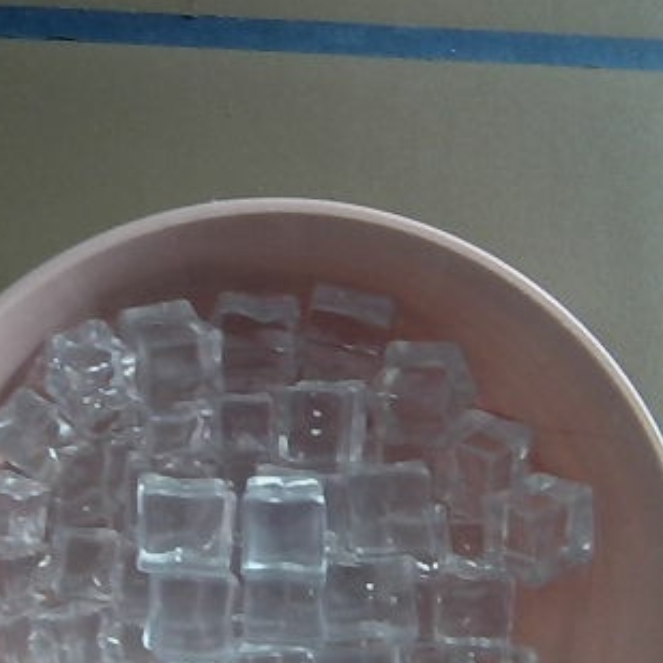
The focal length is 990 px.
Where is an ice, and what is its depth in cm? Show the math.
Position in the image: (284, 507)
Endpoints: (283, 477), (283, 571)
Size in the image = 571 - 477 = 94 px
Actual size ≈ 2.5 cm
Depth = focal length × actual size / size in the image = 990 × 2.5 / 94 = 26.3 cm
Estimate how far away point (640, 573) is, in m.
0.253
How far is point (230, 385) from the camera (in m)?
0.274
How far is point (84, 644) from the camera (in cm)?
27.4
